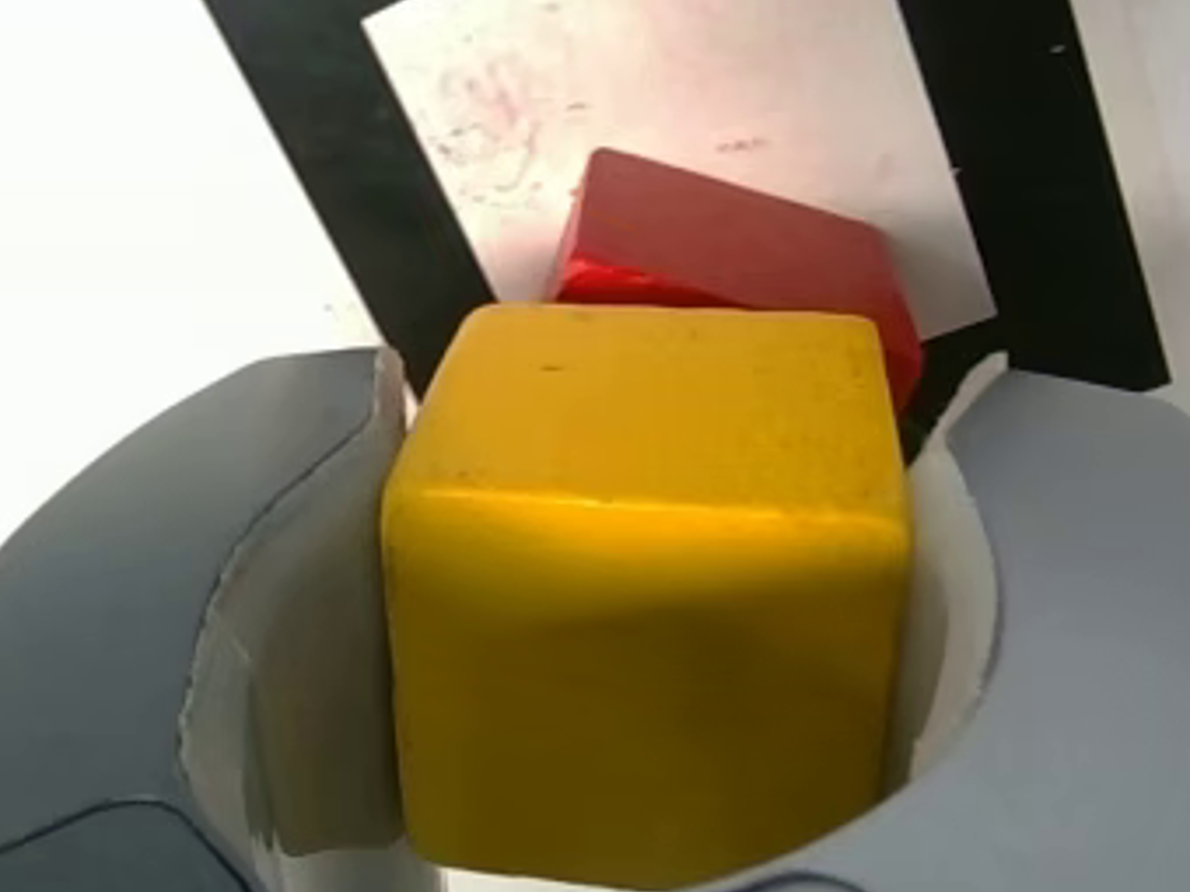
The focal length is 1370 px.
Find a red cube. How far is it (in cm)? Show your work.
Location: (747, 257)
Endpoints: (573, 215), (916, 327)
Span in pixels = sqrt((916 - 573)^2 + (327 - 215)^2) = 361 px
Real span: about 4.2 cm
Depth = focal length * real span / span in pixels = 1370 * 4.2 / 361 = 15.9 cm
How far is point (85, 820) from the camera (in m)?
0.074
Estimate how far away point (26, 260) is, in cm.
20.3
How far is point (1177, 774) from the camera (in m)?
0.065
